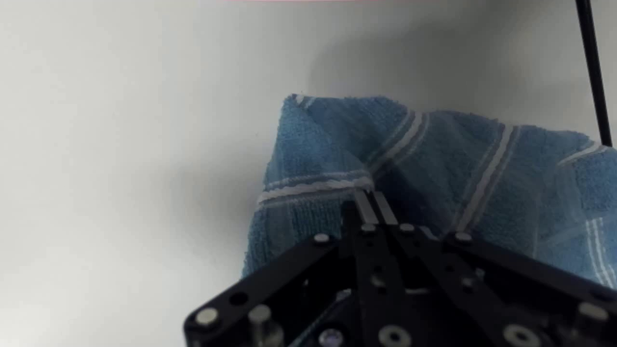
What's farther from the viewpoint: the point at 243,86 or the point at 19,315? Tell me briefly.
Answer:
It's the point at 19,315.
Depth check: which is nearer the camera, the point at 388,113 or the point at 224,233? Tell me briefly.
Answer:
the point at 388,113
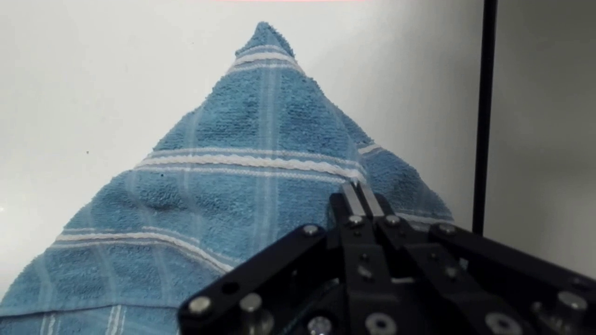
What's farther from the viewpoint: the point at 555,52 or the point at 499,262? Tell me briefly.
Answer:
It's the point at 555,52.
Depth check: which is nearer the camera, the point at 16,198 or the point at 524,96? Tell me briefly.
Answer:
the point at 524,96
